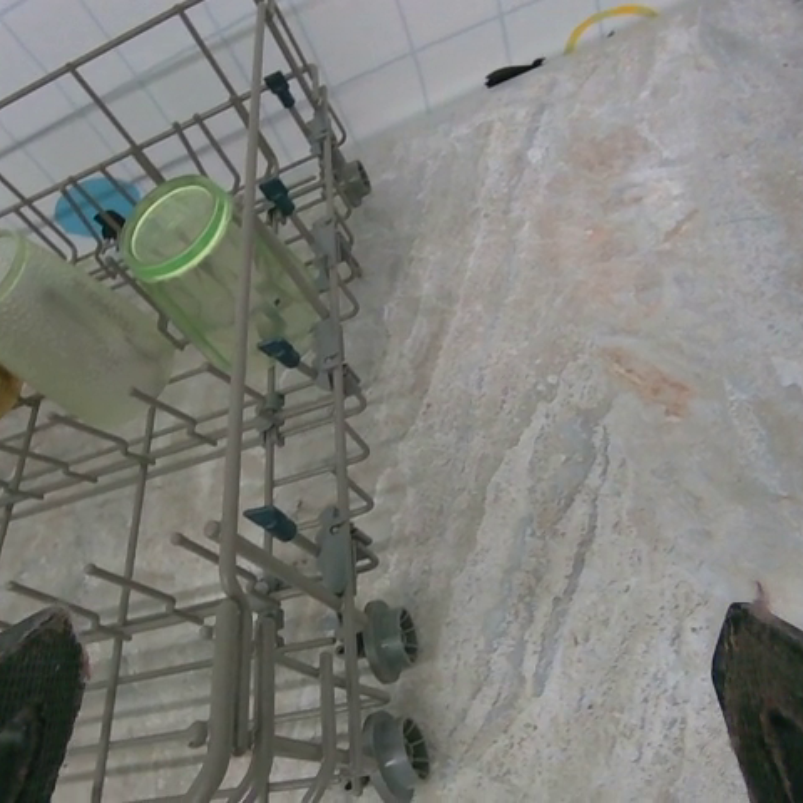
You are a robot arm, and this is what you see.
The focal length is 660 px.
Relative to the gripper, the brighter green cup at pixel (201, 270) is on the left.
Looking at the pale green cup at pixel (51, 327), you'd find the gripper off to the right in this shot.
